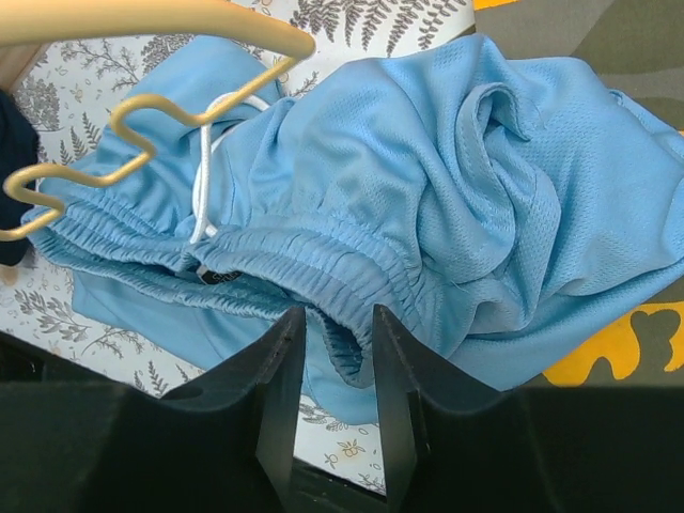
How far is the point at (x=585, y=234) from me, looking through this camera? (Unit: millimeters) Tell me briefly.
That's 153mm.
distance camera the point at (x=351, y=314)
(Unit: millimeters) Tell me briefly.
About 154mm.
The point at (x=277, y=308) closer than 82mm to the lens?
No
